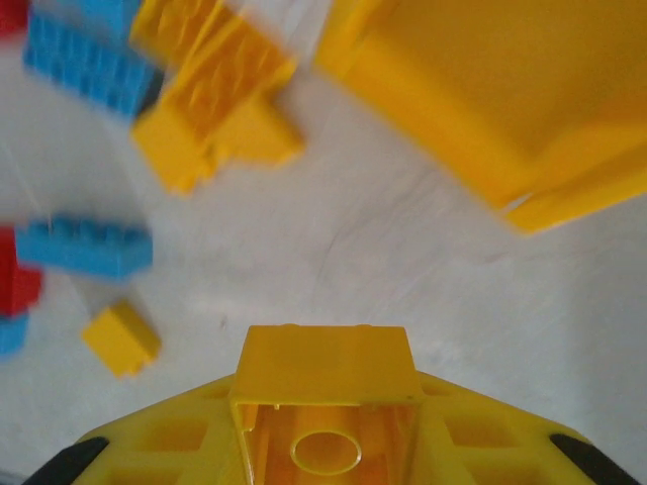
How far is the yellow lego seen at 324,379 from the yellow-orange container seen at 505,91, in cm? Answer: It's about 17.1 cm.
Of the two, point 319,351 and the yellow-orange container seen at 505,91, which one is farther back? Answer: That would be the yellow-orange container seen at 505,91.
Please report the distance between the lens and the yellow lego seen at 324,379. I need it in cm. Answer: Estimated at 7.2 cm.
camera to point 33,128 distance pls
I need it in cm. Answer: Close to 23.2 cm.
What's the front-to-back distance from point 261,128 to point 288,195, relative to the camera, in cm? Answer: 3.8 cm more distance.
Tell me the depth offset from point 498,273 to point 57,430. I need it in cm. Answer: 8.0 cm.
